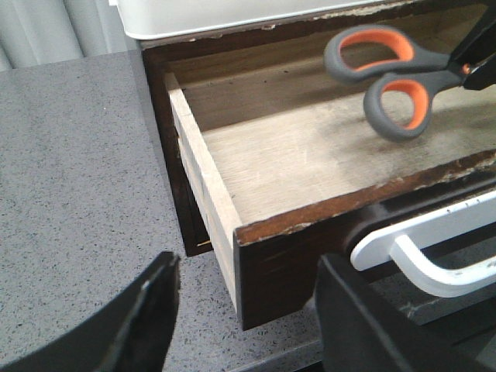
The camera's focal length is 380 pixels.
Along the tool's pointing axis, how far past the tip is the drawer seen at (x=291, y=174), in mm? No need to be exact. Just the number. 164
Along the tool's pointing axis, how far past the tip is the white handle seen at (x=439, y=282), in mm? No need to be exact. Just the number. 40
Along the tool's pointing axis, how far past the tip is the scissors seen at (x=421, y=73), in mm? No need to be exact. Just the number. 170
Is the white handle seen at (x=439, y=282) sitting left or right of the fingertips? right
Determine the lateral and vertical displacement of the end effector required to align it with the scissors seen at (x=421, y=73) in the end effector's frame. (Unit: mm) No need to be exact. right: 120, then up: 42
Does the end effector have to travel left to line up with the drawer seen at (x=291, y=174)? No
